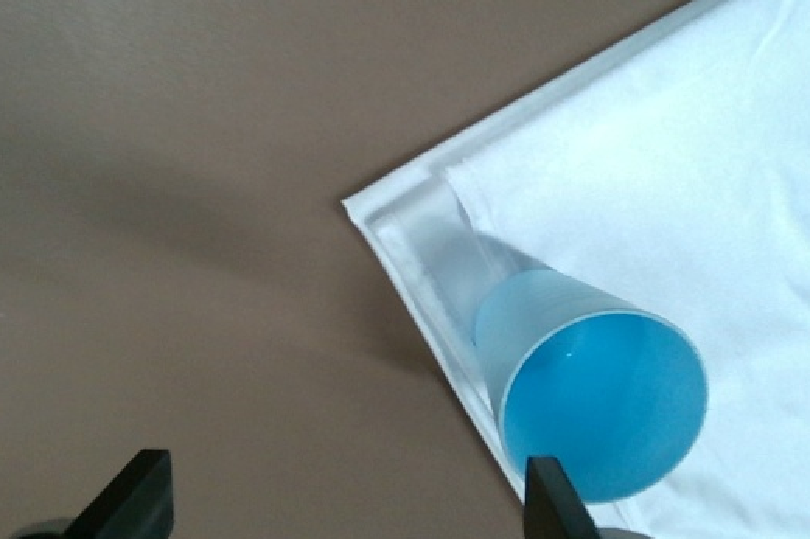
- lateral gap from the gripper to the cup (millimetres; count right as positive): 98
- forward end effector travel left to the cup (millimetres): 80
